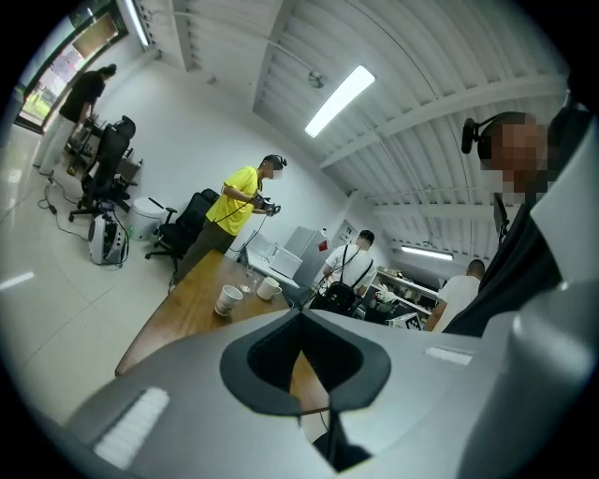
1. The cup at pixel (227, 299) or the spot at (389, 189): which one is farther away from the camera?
The spot at (389, 189) sits farther back.
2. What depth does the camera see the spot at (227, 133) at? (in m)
Roughly 1.929 metres.
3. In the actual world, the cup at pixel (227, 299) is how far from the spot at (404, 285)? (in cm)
My estimate is 406.6 centimetres.
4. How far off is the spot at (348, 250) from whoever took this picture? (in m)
Roughly 1.332 metres from the viewpoint.
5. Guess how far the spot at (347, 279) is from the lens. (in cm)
It's 125.4 centimetres away.
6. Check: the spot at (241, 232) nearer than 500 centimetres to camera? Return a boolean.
true
